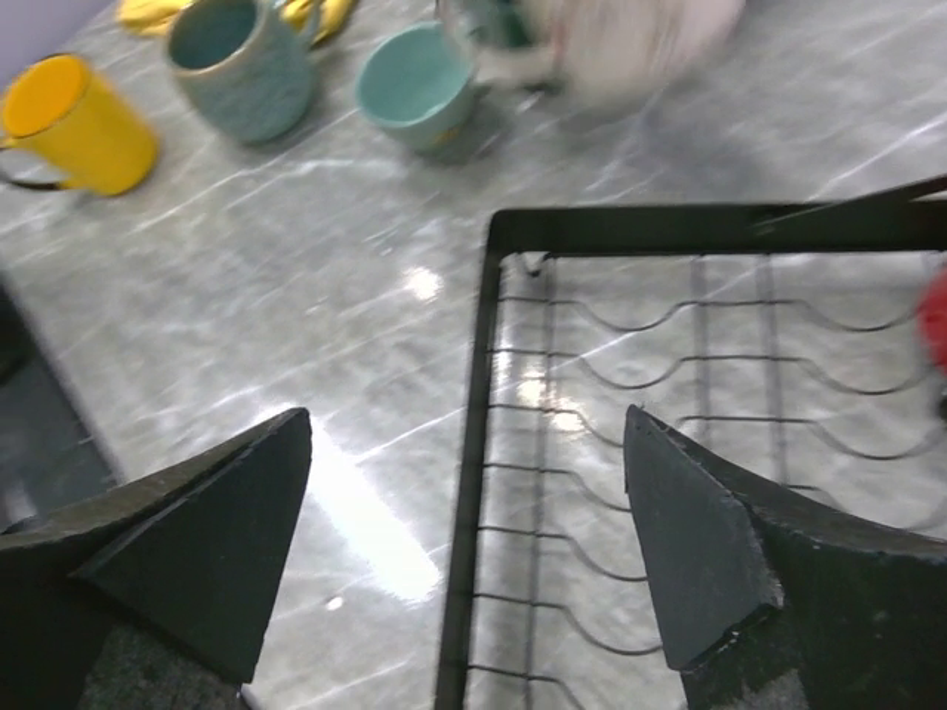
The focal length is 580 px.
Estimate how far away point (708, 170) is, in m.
0.400
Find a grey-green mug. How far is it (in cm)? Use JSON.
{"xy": [241, 67], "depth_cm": 43.5}
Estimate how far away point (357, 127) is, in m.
0.490
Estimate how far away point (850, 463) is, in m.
0.297
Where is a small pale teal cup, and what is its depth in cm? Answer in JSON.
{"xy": [416, 89], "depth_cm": 45.9}
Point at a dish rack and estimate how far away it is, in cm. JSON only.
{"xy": [755, 324], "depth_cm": 34.9}
